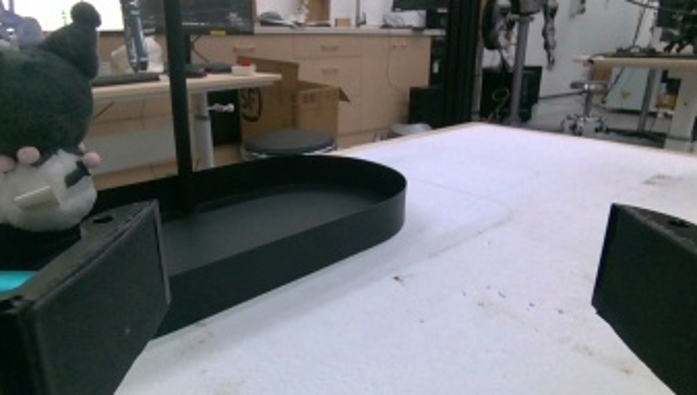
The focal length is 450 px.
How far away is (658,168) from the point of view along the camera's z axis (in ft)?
1.677

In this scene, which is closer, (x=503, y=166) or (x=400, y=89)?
(x=503, y=166)

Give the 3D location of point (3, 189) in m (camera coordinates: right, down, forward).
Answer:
(-0.190, -0.005, 0.238)

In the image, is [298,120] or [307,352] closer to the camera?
[307,352]

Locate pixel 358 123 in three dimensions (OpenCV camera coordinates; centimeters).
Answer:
(7.5, -55.6, 335.3)

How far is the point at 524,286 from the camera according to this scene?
26.2 centimetres

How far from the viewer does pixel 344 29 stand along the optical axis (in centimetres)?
306.7

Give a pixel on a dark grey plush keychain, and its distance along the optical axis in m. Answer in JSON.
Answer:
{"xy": [25, 125], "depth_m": 0.228}

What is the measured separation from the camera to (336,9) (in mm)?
3273

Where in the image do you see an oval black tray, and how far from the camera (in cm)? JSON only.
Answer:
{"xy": [311, 214], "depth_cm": 36.3}

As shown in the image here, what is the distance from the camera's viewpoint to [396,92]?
350.7 centimetres

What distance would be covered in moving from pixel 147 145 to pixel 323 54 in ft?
4.997

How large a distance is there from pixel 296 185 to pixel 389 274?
0.582 feet

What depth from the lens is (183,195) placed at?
0.352 meters

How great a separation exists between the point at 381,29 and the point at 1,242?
10.826ft

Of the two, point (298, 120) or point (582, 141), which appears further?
point (298, 120)

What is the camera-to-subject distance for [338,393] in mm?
180

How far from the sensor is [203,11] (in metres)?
1.817

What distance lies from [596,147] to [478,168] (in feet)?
0.699
